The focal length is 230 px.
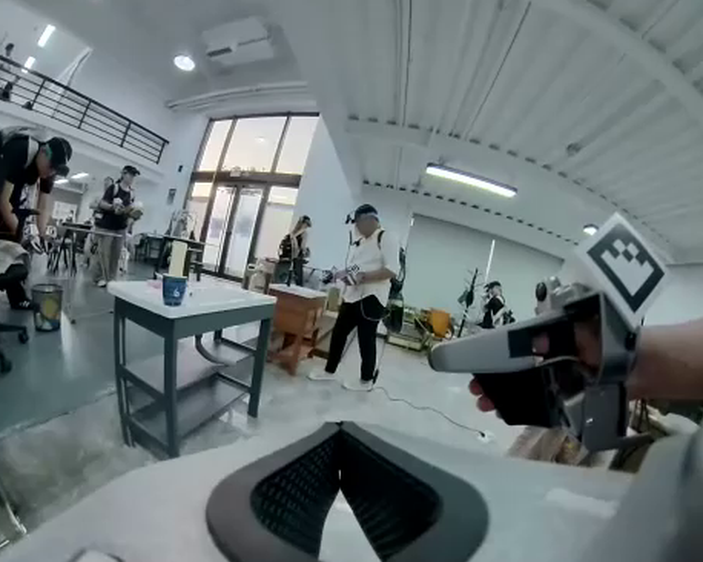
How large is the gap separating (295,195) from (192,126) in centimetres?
404.1

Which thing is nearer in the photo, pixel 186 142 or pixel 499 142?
pixel 499 142

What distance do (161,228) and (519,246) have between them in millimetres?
8398

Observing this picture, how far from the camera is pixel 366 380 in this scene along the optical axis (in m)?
2.177

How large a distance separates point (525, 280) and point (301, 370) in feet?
15.157

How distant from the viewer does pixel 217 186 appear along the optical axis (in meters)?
5.319

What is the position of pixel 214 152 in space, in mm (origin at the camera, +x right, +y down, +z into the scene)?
(-3639, -3560, 5406)

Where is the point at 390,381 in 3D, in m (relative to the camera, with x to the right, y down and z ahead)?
(0.442, 1.110, 2.400)

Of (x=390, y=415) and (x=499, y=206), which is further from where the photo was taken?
(x=499, y=206)

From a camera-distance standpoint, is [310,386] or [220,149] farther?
[220,149]

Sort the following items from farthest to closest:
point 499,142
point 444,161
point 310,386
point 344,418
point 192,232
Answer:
point 192,232 > point 444,161 > point 499,142 > point 310,386 > point 344,418

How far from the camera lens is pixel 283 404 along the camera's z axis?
149.2 centimetres

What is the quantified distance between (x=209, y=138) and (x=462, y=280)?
24.164ft

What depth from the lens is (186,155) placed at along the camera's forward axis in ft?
17.118

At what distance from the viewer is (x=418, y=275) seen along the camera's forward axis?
4445mm

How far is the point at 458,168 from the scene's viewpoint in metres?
3.082

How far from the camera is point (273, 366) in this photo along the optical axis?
2062mm

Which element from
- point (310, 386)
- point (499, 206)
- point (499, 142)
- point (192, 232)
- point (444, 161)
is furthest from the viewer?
point (192, 232)

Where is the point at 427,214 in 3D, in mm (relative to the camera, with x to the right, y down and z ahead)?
(1468, -1315, 4386)

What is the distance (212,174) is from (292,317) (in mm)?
5510

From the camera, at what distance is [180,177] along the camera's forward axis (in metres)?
5.188

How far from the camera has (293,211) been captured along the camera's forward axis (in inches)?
185.24

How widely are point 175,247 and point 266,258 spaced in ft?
13.368
